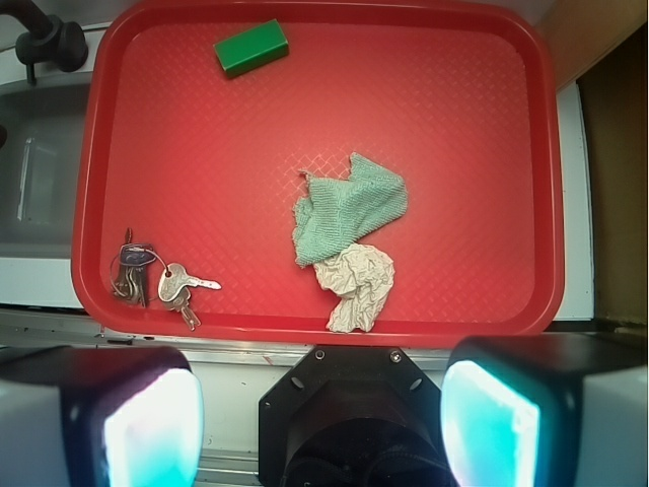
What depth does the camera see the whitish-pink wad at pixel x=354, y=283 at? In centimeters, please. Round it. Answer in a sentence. The whitish-pink wad at pixel x=354, y=283 lies at roughly 28 cm from the camera.
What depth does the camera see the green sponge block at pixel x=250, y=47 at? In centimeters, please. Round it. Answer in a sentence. The green sponge block at pixel x=250, y=47 lies at roughly 30 cm from the camera.
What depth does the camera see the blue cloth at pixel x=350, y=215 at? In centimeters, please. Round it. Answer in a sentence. The blue cloth at pixel x=350, y=215 lies at roughly 28 cm from the camera.
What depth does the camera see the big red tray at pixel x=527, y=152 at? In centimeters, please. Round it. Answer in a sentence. The big red tray at pixel x=527, y=152 lies at roughly 31 cm from the camera.
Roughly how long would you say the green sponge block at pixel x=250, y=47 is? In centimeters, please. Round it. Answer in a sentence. The object referred to as the green sponge block at pixel x=250, y=47 is roughly 7 cm long.
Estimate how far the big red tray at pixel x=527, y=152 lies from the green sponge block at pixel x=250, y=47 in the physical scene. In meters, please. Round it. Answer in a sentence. distance from the green sponge block at pixel x=250, y=47 to the big red tray at pixel x=527, y=152 is roughly 0.28 m
